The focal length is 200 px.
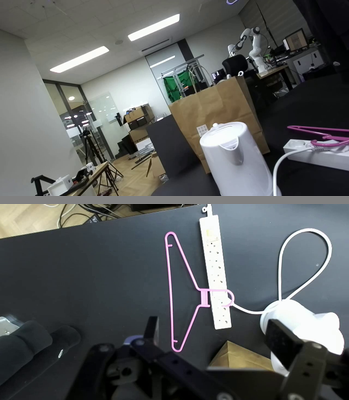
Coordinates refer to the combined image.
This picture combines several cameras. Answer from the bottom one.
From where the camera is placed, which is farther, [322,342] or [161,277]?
[161,277]

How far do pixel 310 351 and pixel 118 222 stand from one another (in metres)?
0.602

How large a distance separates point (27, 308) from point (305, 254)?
908 mm

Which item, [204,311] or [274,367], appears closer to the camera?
[274,367]

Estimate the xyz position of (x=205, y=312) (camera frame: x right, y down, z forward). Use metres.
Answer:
(0.098, 0.032, 0.645)

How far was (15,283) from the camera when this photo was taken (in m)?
0.672

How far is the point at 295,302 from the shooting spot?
0.596 m

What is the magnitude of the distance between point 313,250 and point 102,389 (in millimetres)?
673

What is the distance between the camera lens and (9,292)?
26.84 inches

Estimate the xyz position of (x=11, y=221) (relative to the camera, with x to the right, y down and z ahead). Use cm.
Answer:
(-135.5, -67.5, 165.0)

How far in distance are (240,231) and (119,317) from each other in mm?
467

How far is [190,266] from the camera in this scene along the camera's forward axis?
24.00 inches

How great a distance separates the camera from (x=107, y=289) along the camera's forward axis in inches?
25.57

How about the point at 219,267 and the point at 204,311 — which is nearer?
the point at 219,267

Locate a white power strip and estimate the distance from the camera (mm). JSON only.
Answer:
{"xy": [215, 263], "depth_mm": 578}

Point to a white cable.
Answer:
[280,263]

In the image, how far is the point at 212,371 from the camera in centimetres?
9.6

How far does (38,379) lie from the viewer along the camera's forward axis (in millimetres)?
769

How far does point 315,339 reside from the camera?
453 mm

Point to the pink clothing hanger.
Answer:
(204, 298)
